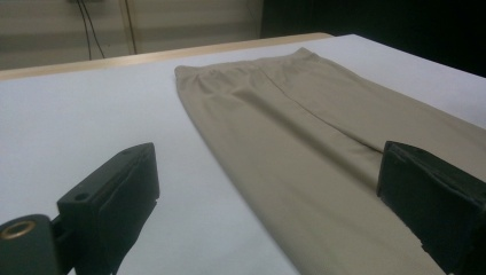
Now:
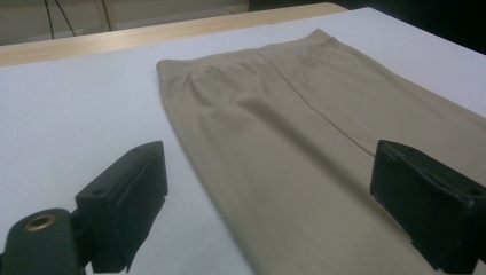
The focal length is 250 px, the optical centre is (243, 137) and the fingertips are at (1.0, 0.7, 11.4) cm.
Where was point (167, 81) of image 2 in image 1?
[181, 78]
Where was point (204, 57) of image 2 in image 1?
[210, 65]
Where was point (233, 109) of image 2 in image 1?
[229, 96]
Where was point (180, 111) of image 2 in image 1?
[190, 97]
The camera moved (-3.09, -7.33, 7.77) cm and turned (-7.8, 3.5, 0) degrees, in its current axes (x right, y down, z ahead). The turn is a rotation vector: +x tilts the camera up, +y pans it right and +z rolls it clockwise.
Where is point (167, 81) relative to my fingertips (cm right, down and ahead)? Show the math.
In image 1: (181, 78)
Lens distortion: small
Without the rotation = (181, 78) rotated by (7.8, -3.5, 0) degrees = (161, 39)
Disparity in y = 39 − 81 = -42 px
Pixels from centre = 39 − 137 = -98 px
Depth = (focal length × move down − pixels from centre × move ahead) ÷ disparity = (250 × (-7.33) − (-98) × 7.77) ÷ (-42) = (-1832.5 − (-761.46)) ÷ (-42) = -1071.04 ÷ (-42) = 25.5 cm
Right of the camera = (x − centre x) × depth ÷ focal length = (167 − 243) × 25.5 ÷ 250 = -7.8 cm
Down from the camera = (y − centre y) × depth ÷ focal length = (81 − 137) × 25.5 ÷ 250 = -5.7 cm
From the fingertips = (right, down, depth) − fingertips = (-7.8, -5.7, 25.5) − (1.0, 0.7, 11.4) = (-8.8, -6.4, 14.1) cm
Is that point where the fingertips would close? no
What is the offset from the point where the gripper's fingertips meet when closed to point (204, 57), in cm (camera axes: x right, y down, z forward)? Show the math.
In image 1: (210, 65)
Lens distortion: small
Without the rotation = (210, 65) rotated by (7.8, -3.5, 0) degrees = (192, 25)
Disparity in y = 25 − 57 = -32 px
Pixels from centre = 25 − 137 = -112 px
Depth = (focal length × move down − pixels from centre × move ahead) ÷ disparity = (250 × (-7.33) − (-112) × 7.77) ÷ (-32) = (-1832.5 − (-870.24)) ÷ (-32) = -962.26 ÷ (-32) = 30.1 cm
Right of the camera = (x − centre x) × depth ÷ focal length = (204 − 243) × 30.1 ÷ 250 = -4.7 cm
Down from the camera = (y − centre y) × depth ÷ focal length = (57 − 137) × 30.1 ÷ 250 = -9.6 cm
From the fingertips = (right, down, depth) − fingertips = (-4.7, -9.6, 30.1) − (1.0, 0.7, 11.4) = (-5.7, -10.3, 18.7) cm
Is that point where the fingertips would close? no
